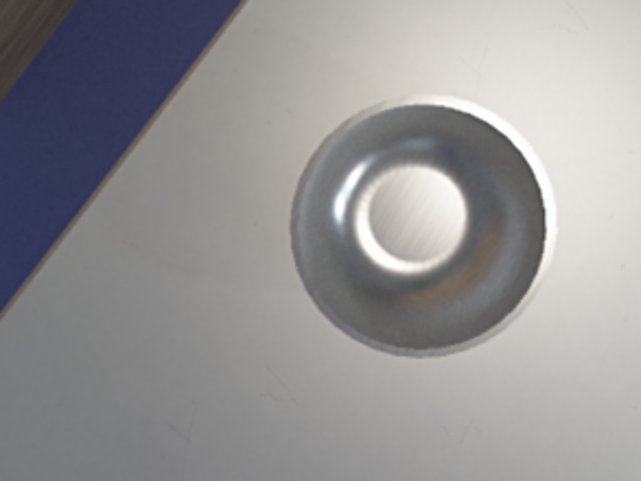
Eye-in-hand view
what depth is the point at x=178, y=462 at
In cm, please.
39.9
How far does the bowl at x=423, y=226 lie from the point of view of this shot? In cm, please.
37.8
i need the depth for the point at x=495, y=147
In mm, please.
360
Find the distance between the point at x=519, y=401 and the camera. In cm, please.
39.5
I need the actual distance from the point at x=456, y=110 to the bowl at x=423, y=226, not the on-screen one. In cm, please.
5.0
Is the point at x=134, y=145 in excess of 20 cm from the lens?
yes
